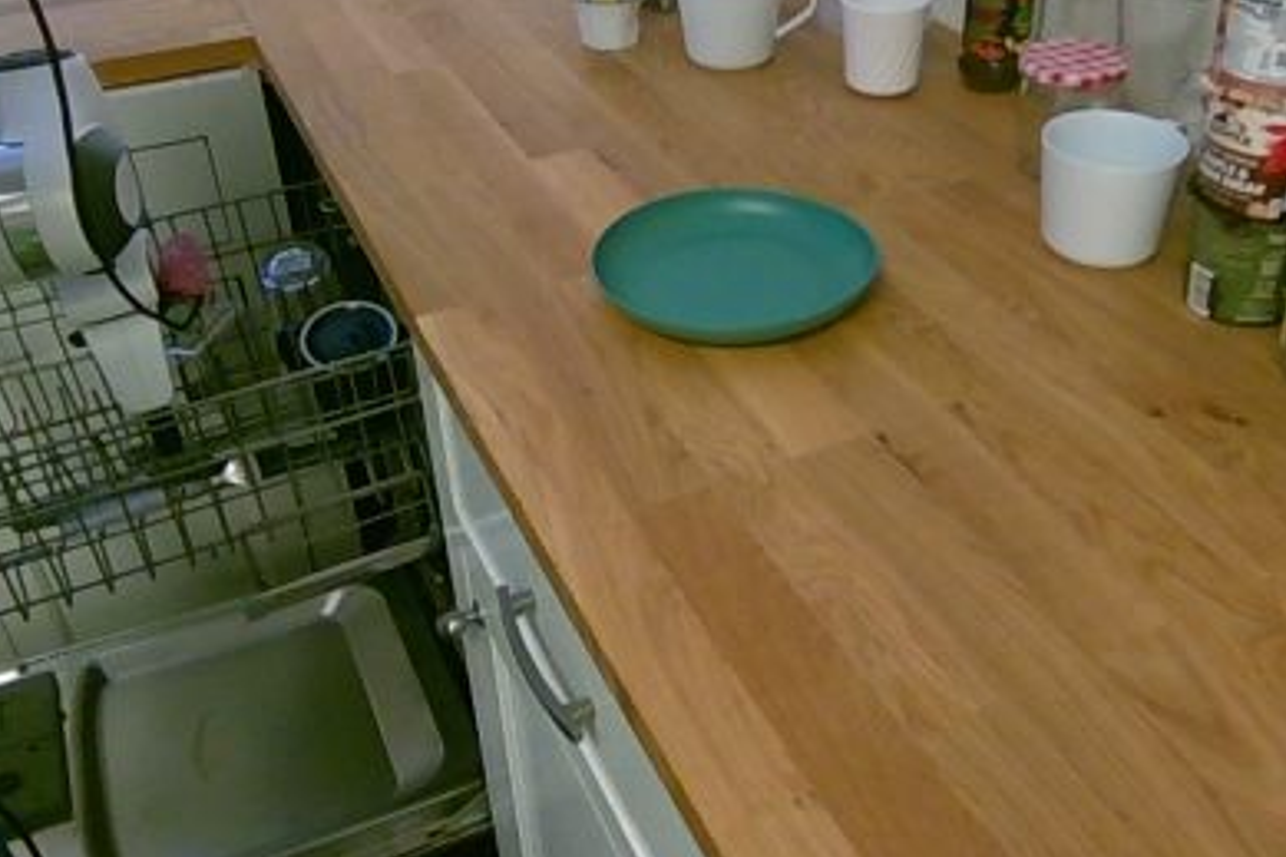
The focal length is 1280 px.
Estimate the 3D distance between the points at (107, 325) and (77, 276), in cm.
4.2
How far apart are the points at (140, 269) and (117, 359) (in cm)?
6.8
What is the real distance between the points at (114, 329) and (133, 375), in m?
0.038
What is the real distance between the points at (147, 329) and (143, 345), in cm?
1.3
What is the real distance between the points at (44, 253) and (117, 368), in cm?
12.4
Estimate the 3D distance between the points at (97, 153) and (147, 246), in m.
0.133
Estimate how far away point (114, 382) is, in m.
0.944
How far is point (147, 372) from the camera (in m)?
0.952
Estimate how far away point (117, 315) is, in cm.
94.0
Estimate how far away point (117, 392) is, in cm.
94.8
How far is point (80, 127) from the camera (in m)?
0.871
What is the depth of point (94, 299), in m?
0.922
